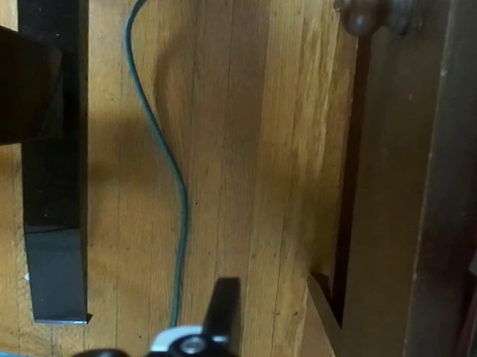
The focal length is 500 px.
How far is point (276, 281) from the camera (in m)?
0.846
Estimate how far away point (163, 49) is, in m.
0.744
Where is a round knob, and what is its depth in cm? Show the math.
Location: (367, 12)
Opposite edges: (339, 12), (412, 12)
Size in the image = 412 − 339 = 73 px
Actual size ≈ 2.8 cm
Depth = focal length × actual size / size in the image = 500 × 2.8 / 73 = 19.2 cm
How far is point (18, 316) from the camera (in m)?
0.824
